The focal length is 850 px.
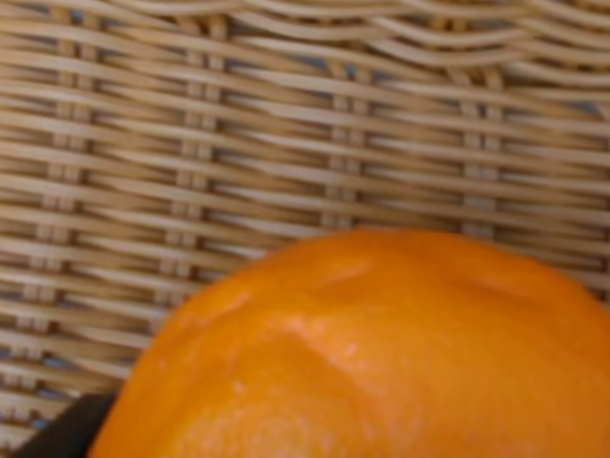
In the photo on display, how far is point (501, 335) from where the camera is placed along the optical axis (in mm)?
85

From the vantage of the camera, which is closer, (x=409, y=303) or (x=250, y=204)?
(x=409, y=303)

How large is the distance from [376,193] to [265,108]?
0.023m

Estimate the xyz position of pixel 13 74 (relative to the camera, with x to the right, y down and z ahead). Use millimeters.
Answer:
(-46, -25, 140)

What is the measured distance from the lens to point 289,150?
140mm

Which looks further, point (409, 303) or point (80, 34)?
point (80, 34)

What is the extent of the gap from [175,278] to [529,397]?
74mm

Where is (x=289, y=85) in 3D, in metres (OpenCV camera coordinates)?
(-0.003, -0.023, 0.139)

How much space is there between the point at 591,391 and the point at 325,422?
0.026m

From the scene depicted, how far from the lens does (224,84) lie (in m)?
0.139

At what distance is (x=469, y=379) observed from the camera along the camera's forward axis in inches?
3.22

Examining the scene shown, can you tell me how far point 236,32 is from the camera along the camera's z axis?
14.0 cm

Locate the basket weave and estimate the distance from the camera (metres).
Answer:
(332, 59), 0.139 metres

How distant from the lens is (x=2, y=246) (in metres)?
0.141

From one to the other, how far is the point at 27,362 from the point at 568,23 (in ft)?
0.340

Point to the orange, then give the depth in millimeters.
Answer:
[394, 394], 81 millimeters

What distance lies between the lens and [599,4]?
132 mm

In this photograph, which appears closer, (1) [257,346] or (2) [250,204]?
(1) [257,346]

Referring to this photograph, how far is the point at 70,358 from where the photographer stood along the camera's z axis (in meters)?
0.144
